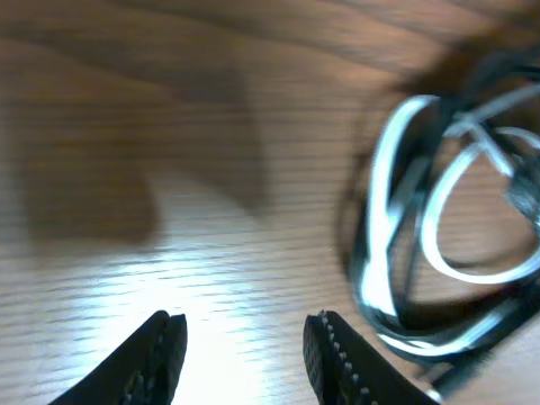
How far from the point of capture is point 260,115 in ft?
0.394

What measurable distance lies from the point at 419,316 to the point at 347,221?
6.4cm

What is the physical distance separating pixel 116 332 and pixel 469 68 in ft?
0.539

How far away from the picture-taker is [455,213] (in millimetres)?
163

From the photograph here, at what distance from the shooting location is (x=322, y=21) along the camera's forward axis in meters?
0.121

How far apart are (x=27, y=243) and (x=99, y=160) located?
0.105 feet

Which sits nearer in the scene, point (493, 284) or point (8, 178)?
point (8, 178)

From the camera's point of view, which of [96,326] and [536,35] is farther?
[536,35]

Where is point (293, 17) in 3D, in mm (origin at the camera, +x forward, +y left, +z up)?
(117, -7, 59)

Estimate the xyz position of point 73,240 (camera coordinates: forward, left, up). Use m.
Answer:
(0.106, 0.059, -0.011)

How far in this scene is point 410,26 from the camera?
13.4cm

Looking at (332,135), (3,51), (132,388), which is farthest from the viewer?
(332,135)

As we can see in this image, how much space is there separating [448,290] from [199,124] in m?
0.136

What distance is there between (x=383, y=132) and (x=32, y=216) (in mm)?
121

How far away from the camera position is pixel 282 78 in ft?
0.394

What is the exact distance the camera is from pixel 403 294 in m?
0.162

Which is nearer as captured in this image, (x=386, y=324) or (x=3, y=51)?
(x=3, y=51)

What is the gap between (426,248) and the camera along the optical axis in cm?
16.1

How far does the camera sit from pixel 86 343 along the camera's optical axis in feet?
0.377

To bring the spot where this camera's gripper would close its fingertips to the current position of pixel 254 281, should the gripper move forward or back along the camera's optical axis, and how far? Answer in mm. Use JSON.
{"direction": "forward", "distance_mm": 38}

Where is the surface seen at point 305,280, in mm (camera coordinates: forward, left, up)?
(142, -13, -30)

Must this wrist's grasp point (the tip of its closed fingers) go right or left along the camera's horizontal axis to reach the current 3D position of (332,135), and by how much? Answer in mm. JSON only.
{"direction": "right", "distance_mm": 29}

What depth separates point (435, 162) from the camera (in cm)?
15.2

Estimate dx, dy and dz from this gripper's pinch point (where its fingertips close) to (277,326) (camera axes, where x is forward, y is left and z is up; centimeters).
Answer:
(4.7, -1.0, -1.4)

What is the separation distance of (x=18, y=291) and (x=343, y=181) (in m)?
0.113

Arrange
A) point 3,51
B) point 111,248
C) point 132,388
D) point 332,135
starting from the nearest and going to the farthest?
point 132,388, point 3,51, point 111,248, point 332,135

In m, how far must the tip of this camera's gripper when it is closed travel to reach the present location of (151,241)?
0.043
